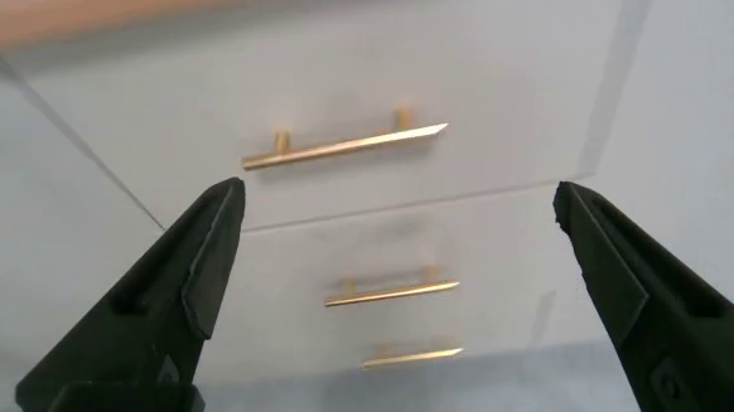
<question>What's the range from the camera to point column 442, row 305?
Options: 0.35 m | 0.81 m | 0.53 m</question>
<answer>0.53 m</answer>
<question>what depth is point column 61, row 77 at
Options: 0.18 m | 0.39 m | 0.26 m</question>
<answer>0.26 m</answer>
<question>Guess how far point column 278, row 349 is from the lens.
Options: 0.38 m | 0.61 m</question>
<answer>0.61 m</answer>
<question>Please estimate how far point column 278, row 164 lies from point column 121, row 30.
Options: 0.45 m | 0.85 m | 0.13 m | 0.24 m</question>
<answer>0.13 m</answer>
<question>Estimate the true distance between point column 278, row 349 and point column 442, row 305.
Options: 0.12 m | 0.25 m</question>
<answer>0.25 m</answer>
